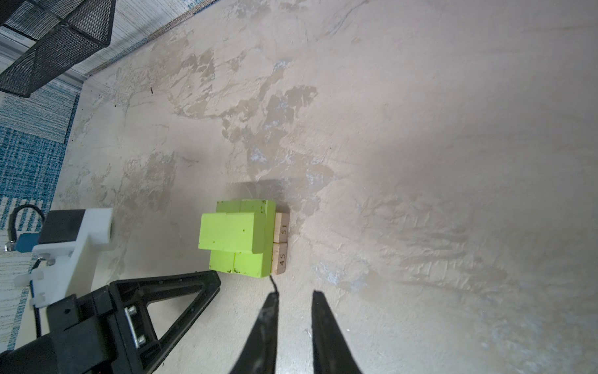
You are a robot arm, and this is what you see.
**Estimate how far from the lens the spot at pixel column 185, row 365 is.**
23.8 cm

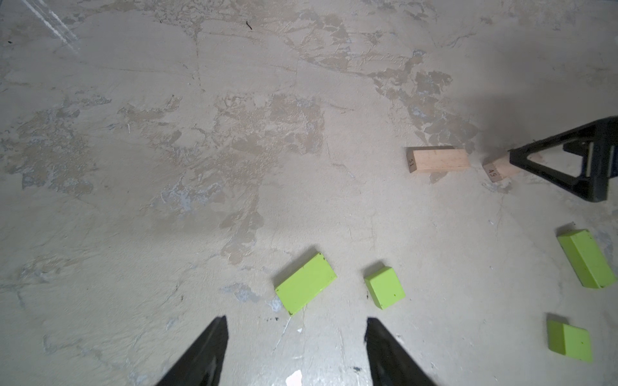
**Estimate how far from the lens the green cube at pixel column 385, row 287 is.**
22.9 cm

